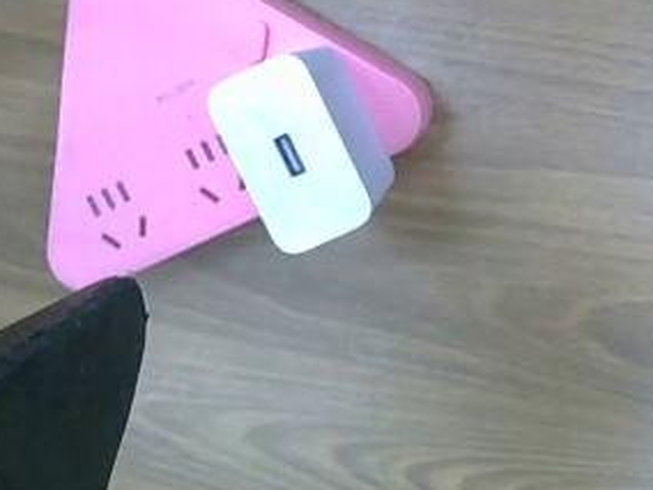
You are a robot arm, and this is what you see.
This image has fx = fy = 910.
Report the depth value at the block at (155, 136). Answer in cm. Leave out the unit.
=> 32.1
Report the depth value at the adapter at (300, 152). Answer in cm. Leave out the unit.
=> 25.7
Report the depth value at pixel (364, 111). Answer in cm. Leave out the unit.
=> 30.9
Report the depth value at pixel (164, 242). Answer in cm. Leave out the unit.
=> 32.9
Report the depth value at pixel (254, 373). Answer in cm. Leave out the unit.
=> 36.3
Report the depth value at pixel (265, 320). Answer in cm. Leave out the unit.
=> 36.0
